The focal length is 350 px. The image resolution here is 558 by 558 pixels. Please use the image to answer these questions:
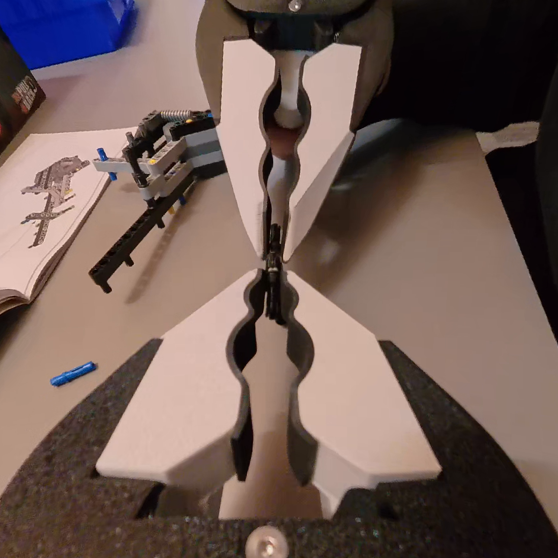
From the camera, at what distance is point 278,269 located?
147 millimetres

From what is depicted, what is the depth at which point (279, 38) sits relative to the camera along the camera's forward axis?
18.3 centimetres

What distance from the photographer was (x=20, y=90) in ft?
1.269

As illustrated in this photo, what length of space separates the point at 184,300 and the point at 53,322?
87 mm

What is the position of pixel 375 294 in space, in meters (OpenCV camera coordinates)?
(0.055, 0.011, 0.200)

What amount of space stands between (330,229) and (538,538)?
19.7 centimetres

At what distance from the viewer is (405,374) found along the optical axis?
0.084 m

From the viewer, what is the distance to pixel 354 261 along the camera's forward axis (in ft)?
0.708

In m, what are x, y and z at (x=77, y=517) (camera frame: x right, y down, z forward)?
(-0.033, 0.040, 0.053)

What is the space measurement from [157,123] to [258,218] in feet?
0.565

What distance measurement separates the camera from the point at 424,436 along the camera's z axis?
6.9 cm

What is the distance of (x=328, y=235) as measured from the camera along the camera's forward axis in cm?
23.1

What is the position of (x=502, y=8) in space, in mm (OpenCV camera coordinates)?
(141, -168, 242)

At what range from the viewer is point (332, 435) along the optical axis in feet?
0.223

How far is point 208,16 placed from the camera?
0.578ft

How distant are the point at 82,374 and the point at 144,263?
0.082 metres
